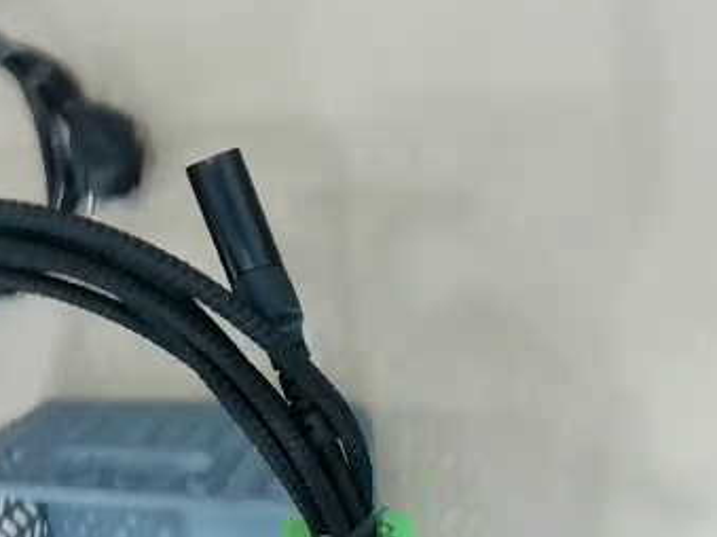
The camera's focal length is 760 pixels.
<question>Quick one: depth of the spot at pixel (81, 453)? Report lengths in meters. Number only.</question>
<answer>0.320</answer>
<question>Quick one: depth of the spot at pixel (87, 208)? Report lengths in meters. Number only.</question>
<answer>0.385</answer>
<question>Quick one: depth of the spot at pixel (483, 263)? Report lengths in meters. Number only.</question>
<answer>0.369</answer>
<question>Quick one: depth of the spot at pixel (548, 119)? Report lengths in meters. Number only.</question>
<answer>0.351</answer>
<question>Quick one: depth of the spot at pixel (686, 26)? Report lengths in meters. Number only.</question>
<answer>0.335</answer>
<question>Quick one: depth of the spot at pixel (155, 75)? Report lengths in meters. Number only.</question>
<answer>0.366</answer>
